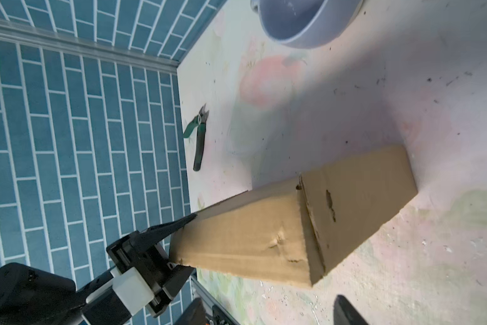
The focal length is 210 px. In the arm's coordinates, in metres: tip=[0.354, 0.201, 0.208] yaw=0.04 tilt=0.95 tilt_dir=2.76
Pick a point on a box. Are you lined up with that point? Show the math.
Box: pixel (280, 233)
Spot straight below the gripper: (299, 287)
Error right in the image ≈ -0.016 m
Error up in the image ≈ 0.022 m
Image right, in the arm's axes = (cos(yaw), sin(yaw)) = (cos(0.04), sin(0.04)) = (0.999, 0.040)
Image up, in the arm's axes = (-sin(yaw), cos(yaw)) = (-0.040, 0.999)
Move = error right × image right + error up × image up = -0.016 × (0.999, 0.040) + 0.022 × (-0.040, 0.999) = (-0.017, 0.021) m
Target = tip + move = (0.354, 0.201) + (-0.017, 0.021) = (0.337, 0.222) m
Length of the move = √((-0.017)² + 0.021²) = 0.027 m
Lined up (within 0.02 m)? 0.027 ≥ 0.02, so no
